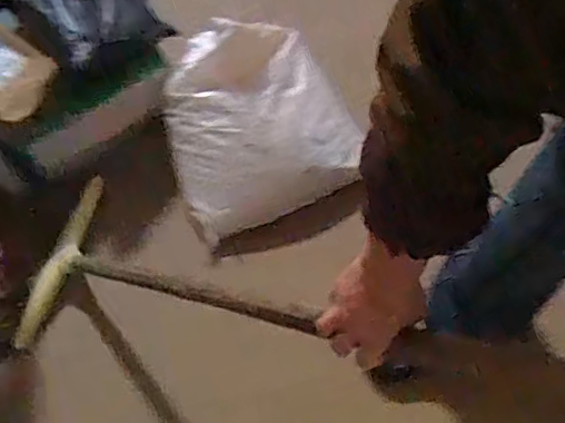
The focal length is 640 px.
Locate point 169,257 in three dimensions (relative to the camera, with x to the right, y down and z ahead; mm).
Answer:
(-214, 88, 1210)

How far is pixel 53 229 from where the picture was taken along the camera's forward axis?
124.5 centimetres

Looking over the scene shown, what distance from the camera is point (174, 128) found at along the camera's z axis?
1.199 meters

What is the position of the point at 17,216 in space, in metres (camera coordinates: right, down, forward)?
(-0.506, 0.009, 1.215)

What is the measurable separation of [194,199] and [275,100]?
0.791ft

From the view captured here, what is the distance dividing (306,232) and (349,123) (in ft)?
0.761

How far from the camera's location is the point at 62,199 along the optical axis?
1228mm

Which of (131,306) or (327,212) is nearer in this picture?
(131,306)

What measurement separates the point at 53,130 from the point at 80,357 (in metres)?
0.431

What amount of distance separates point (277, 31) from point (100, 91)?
349 mm

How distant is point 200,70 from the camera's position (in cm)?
117.8

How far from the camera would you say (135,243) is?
118.7 centimetres

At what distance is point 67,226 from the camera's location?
1233 mm

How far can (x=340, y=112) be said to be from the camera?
1248 mm

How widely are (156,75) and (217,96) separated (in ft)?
0.418

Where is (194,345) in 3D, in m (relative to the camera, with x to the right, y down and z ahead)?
(-0.161, 0.244, 1.163)

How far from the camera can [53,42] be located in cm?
114.5

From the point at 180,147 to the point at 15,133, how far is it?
11.46 inches

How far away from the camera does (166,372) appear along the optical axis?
1.160 m
